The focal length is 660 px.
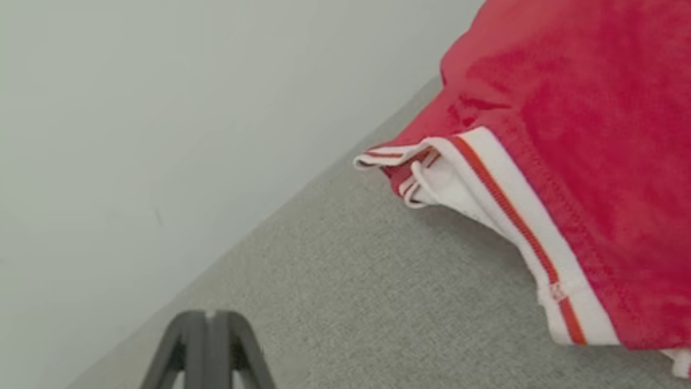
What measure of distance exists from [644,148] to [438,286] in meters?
0.096

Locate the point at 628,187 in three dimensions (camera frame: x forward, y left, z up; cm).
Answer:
(21.0, -8.0, 0.1)

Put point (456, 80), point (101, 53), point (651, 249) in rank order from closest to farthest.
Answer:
point (651, 249)
point (456, 80)
point (101, 53)

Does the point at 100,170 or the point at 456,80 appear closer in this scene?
the point at 456,80

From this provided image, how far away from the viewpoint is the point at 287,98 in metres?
0.642

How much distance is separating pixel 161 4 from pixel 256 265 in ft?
0.979

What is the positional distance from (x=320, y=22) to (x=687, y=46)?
0.437 meters

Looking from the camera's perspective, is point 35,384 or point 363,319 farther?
point 35,384

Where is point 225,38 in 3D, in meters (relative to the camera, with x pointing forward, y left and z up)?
(0.610, 0.110, 0.140)

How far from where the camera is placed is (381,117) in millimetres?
671

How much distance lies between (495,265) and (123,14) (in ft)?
1.447

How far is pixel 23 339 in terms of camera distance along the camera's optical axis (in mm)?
642

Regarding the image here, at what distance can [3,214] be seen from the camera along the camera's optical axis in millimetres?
601

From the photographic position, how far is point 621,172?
0.213 meters

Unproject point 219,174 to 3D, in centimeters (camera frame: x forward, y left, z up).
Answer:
(64.6, 12.4, 2.1)

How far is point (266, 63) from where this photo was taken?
0.627 meters

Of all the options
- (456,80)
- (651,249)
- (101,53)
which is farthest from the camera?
(101,53)

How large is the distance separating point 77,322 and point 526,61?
562 millimetres

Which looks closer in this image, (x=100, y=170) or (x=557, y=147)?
(x=557, y=147)

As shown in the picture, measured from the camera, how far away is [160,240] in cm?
64.9

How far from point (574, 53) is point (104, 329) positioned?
22.29 inches

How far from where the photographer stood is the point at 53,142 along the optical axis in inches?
23.41

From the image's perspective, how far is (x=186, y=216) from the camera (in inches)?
25.53
